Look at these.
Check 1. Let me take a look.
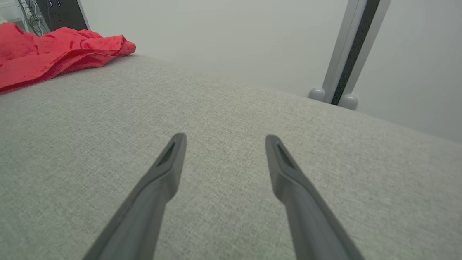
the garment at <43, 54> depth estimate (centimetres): 29
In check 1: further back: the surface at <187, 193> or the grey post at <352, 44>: grey post at <352, 44>
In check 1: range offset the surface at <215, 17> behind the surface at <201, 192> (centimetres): 41
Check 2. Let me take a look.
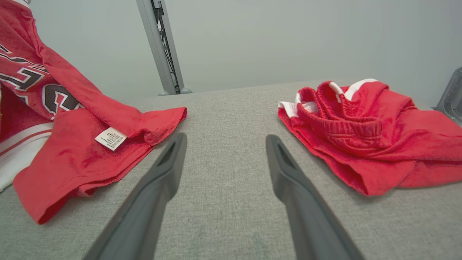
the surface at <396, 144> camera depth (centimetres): 17
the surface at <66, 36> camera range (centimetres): 55
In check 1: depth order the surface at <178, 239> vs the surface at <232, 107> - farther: surface at <232, 107>
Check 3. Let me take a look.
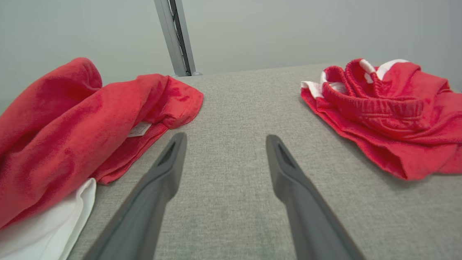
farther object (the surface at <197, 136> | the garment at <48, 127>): surface at <197, 136>
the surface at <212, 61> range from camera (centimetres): 63
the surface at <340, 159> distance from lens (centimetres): 17
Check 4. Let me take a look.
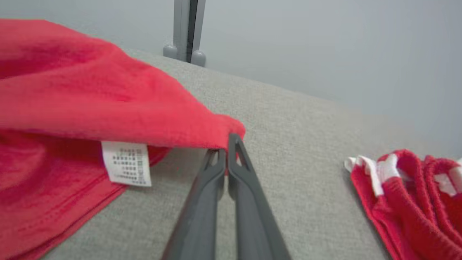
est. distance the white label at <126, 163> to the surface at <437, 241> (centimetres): 19
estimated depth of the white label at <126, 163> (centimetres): 11
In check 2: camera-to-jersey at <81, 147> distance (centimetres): 21
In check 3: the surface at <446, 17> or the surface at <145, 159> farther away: surface at <446, 17>
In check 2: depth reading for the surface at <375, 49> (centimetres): 62
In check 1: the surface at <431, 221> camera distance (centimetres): 13
